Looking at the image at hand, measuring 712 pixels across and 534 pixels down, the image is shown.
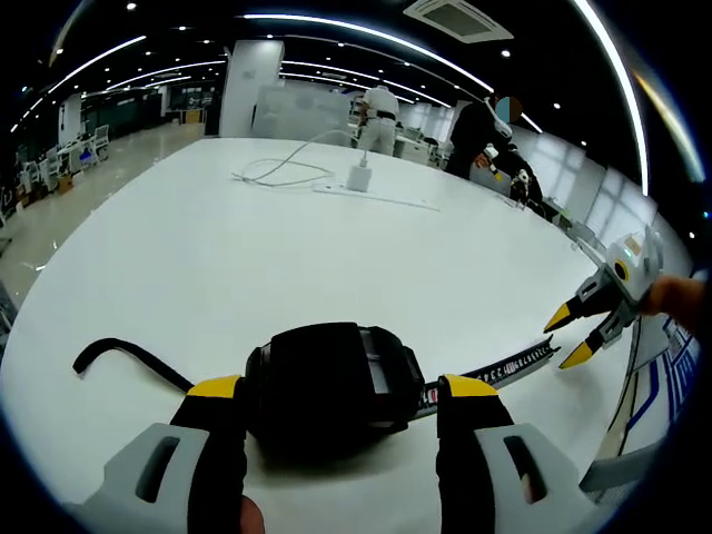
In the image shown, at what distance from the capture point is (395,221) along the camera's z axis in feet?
1.278

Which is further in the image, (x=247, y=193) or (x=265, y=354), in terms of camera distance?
(x=247, y=193)

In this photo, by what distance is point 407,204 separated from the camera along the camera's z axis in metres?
0.485

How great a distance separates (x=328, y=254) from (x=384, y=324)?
0.109 m

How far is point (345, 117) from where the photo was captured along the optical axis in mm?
939

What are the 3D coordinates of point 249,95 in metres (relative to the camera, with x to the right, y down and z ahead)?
(-1.838, -3.216, 3.128)

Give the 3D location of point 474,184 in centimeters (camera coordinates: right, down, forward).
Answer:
(70.7, -49.1, 113.9)

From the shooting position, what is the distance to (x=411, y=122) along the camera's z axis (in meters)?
5.394

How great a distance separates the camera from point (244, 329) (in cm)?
16.9

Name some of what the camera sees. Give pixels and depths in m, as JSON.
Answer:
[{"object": "black tape measure case", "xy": [324, 385], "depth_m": 0.070}]

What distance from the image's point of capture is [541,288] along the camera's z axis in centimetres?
35.1

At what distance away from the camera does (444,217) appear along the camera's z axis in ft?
1.591

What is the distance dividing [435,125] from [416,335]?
6890 millimetres

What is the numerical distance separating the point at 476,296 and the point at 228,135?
492.0 cm

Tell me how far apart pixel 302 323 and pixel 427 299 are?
0.140 m

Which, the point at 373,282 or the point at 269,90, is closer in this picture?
the point at 373,282

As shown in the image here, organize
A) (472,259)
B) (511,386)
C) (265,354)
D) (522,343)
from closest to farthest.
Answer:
(265,354)
(511,386)
(522,343)
(472,259)

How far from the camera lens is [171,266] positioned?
19.6 cm
